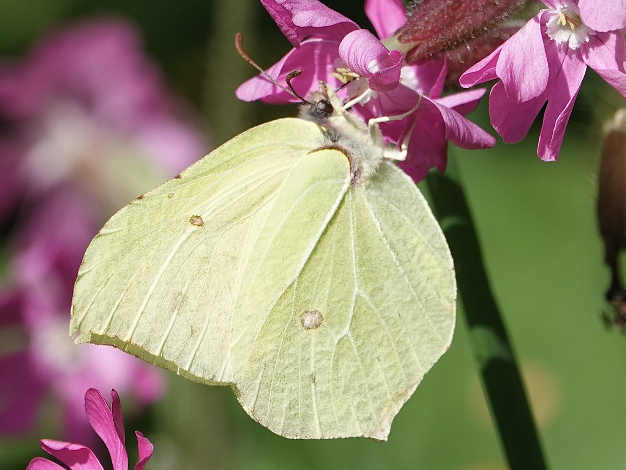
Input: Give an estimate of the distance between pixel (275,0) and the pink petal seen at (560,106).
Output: about 2.6cm
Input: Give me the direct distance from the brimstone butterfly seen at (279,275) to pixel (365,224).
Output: about 1.0cm
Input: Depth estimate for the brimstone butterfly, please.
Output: about 12.4cm
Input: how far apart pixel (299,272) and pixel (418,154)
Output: about 1.9cm
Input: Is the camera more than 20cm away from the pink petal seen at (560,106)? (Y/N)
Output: N
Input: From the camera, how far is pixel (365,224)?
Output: about 12.2cm
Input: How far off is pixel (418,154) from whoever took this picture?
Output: about 11.2cm
